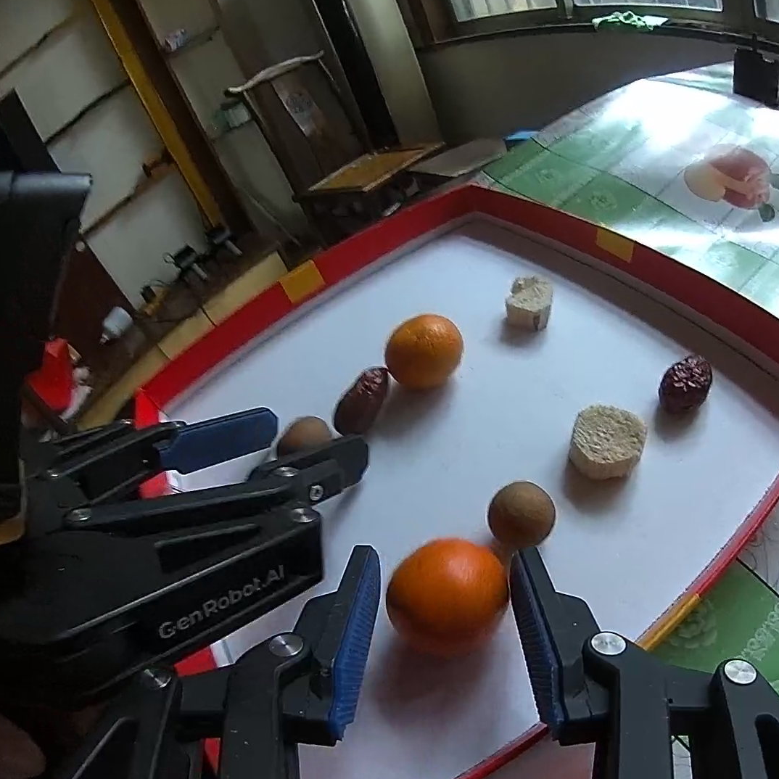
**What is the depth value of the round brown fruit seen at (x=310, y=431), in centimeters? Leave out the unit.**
17.4

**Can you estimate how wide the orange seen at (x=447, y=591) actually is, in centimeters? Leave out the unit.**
3.2

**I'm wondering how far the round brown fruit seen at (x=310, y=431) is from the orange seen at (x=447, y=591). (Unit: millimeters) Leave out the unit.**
93

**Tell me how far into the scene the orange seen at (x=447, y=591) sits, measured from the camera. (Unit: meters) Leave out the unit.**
0.112

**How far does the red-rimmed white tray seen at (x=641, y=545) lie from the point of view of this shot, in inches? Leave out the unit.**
5.4

